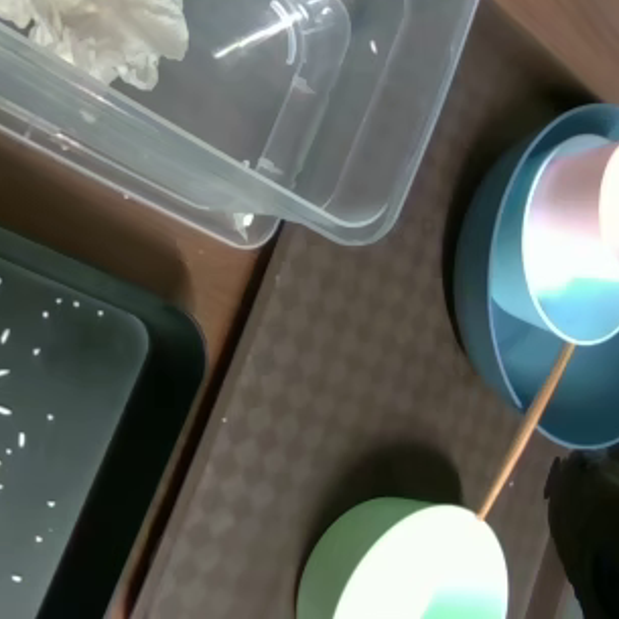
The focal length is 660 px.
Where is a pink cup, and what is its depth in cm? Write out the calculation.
Pixel: (609, 216)
Opposite edges: (606, 146), (611, 279)
Size in pixels = √((611 − 606)² + (279 − 146)²) = 133 px
Actual size ≈ 6.7 cm
Distance = focal length × actual size ÷ size in pixels = 660 × 6.7 ÷ 133 = 33.2 cm
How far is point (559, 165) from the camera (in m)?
0.34
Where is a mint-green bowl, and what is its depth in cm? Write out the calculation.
Pixel: (406, 559)
Opposite edges: (309, 558), (504, 558)
Size in pixels = 504 − 309 = 195 px
Actual size ≈ 10.5 cm
Distance = focal length × actual size ÷ size in pixels = 660 × 10.5 ÷ 195 = 35.5 cm
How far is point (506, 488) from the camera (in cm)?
42.1
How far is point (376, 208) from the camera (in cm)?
23.4
